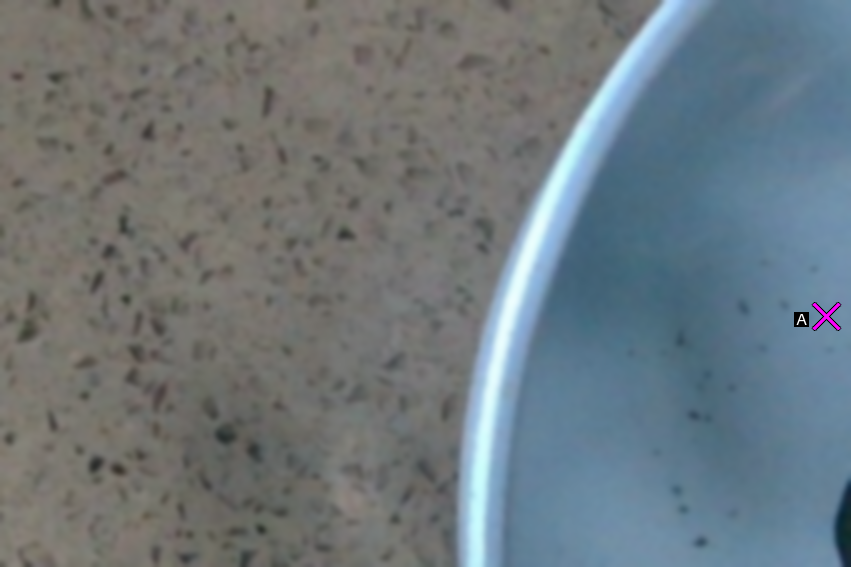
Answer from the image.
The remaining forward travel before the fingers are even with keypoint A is 1.7 inches.
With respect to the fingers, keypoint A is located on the right.
